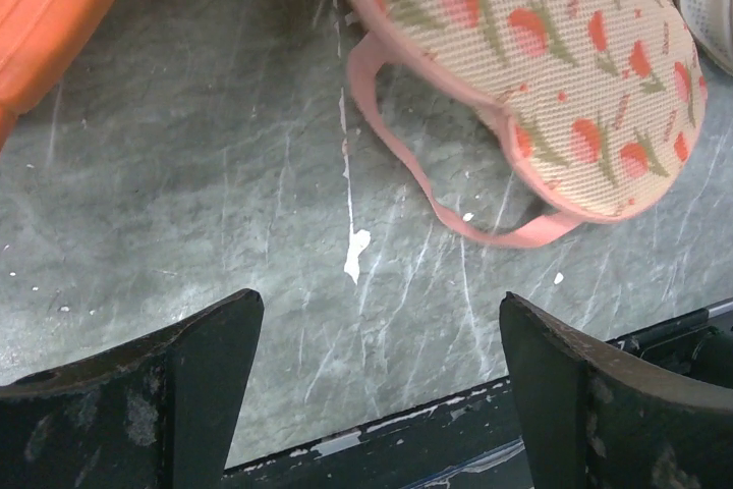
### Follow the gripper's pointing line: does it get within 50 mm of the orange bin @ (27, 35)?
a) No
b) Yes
a

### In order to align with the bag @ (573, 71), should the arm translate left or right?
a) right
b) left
a

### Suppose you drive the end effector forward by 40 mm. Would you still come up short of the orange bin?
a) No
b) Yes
a

